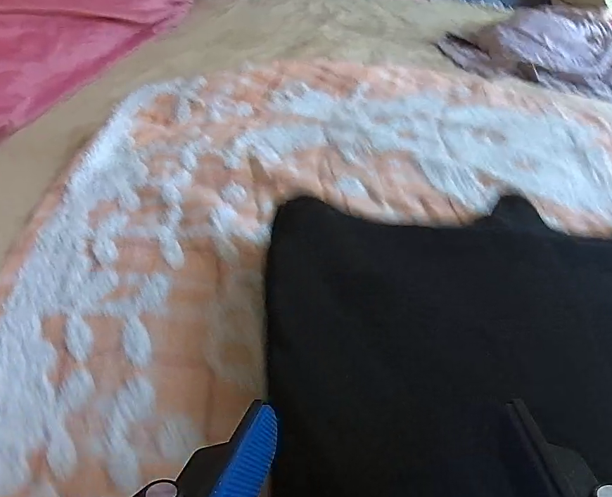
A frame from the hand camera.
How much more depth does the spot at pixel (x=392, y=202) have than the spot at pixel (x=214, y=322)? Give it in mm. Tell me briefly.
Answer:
Around 82 millimeters, I think.
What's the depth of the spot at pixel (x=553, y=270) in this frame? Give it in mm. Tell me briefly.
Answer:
216 millimeters or so.
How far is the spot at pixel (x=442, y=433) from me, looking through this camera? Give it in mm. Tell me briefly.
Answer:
139 millimeters or so.
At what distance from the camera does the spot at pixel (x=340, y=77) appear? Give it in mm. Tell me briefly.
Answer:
Estimated at 444 millimeters.
